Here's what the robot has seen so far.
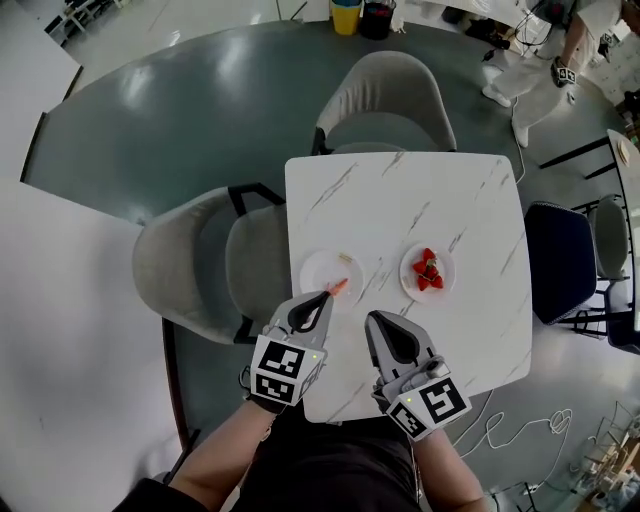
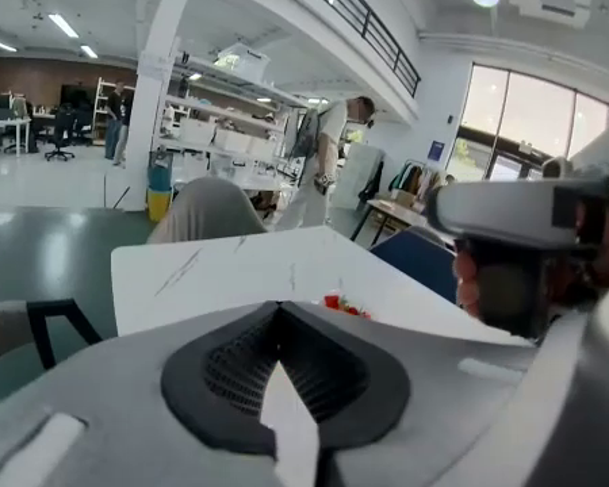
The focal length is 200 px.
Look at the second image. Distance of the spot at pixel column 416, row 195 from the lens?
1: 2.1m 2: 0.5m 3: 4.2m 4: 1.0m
3
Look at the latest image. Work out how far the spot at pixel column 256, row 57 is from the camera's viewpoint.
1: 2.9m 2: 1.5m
2
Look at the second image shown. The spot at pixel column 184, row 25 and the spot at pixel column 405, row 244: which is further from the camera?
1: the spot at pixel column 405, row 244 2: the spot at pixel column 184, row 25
2
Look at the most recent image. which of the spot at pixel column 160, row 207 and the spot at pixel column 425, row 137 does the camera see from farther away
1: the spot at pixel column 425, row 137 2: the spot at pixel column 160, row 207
1
